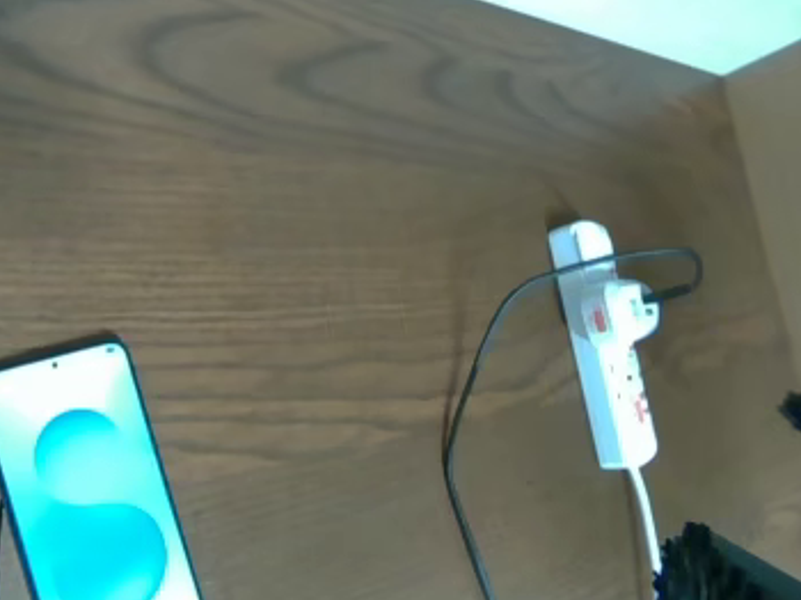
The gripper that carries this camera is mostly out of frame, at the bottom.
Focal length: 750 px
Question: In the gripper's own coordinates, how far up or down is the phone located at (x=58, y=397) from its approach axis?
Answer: Down: 12.1 cm.

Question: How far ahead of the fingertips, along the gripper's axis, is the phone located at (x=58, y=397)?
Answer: 22.6 cm.

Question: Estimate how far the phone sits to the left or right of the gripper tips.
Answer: Left: 12.9 cm.

